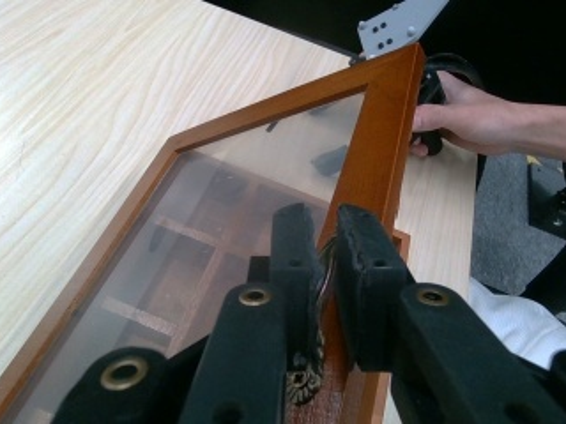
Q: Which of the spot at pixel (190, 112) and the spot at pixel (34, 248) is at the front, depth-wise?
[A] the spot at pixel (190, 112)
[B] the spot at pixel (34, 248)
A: B
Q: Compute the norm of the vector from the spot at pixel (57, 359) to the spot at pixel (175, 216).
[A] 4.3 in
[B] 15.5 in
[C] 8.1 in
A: A
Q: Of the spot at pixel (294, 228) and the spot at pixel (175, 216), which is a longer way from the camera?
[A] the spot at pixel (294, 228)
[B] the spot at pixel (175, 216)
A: B
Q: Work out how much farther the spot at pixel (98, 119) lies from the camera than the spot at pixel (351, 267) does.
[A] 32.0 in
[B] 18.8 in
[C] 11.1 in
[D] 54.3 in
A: C
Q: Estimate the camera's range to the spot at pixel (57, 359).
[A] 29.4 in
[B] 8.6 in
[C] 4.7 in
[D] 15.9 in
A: B
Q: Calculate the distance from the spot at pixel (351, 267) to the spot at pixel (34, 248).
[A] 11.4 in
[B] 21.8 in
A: A
